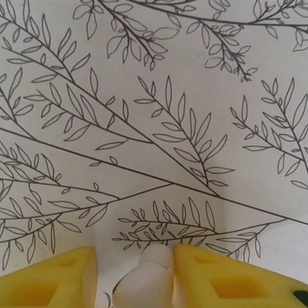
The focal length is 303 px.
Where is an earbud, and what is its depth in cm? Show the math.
Location: (144, 293)
Endpoints: (114, 287), (172, 287)
Apparent size = 172 - 114 = 58 px
True size ~ 1.6 cm
Depth = focal length * true size / apparent size = 303 * 1.6 / 58 = 8.4 cm
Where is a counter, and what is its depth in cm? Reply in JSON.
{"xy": [128, 75], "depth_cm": 8.4}
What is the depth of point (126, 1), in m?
0.080
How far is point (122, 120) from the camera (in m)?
0.086
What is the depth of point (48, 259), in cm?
7.9
